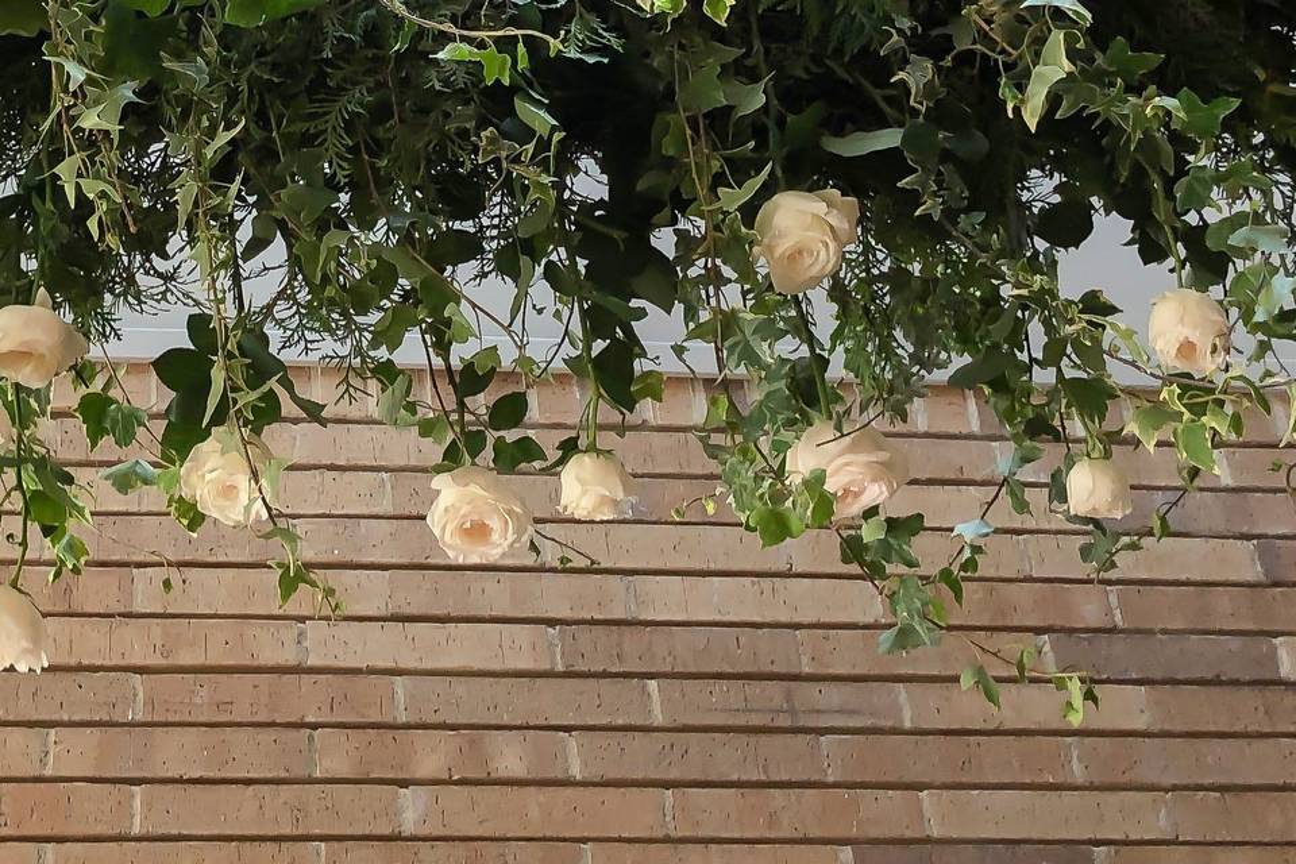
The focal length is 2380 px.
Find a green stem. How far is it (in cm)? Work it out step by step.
Pixel: (20, 489)
Opposite edges: (15, 384), (20, 581)
Size in pixels = sqrt((20 - 15)**2 + (581 - 384)**2) = 197 px
Physical size ~ 13.5 cm
Distance from the camera = focal length * physical size / size in pixels = 2380 * 13.5 / 197 = 163.1 cm
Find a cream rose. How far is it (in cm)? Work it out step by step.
Pixel: (849, 466)
Opposite edges: (793, 446), (902, 485)
Size in pixels = sqrt((902 - 793)**2 + (485 - 446)**2) = 116 px
Physical size ~ 7.2 cm
Distance from the camera = focal length * physical size / size in pixels = 2380 * 7.2 / 116 = 147.7 cm
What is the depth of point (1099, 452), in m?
1.607
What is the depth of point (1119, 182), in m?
1.493
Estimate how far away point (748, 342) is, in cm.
143.9
